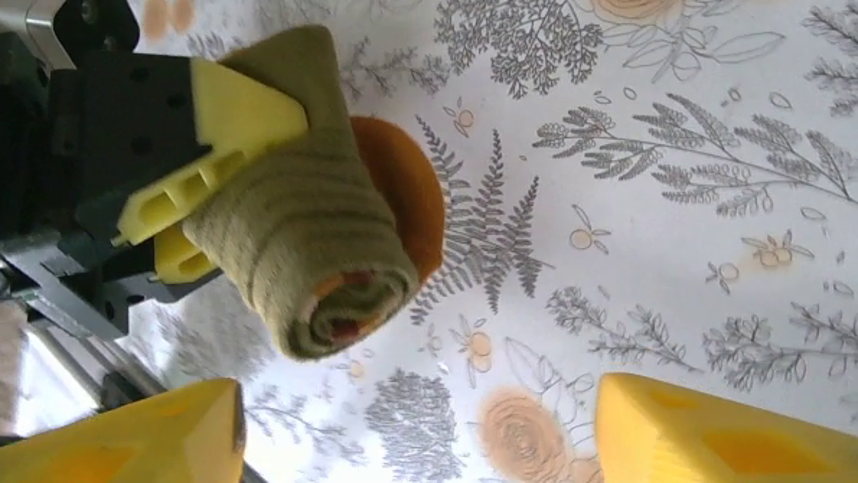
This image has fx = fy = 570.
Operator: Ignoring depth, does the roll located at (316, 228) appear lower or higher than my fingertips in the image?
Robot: In the image, the roll located at (316, 228) appears higher than the fingertips.
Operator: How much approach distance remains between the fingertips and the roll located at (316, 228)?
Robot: 0.062 meters along the approach axis.
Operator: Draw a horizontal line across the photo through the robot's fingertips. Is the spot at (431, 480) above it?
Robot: No.
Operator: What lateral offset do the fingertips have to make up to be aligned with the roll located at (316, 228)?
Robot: From here, 0.027 meters left.
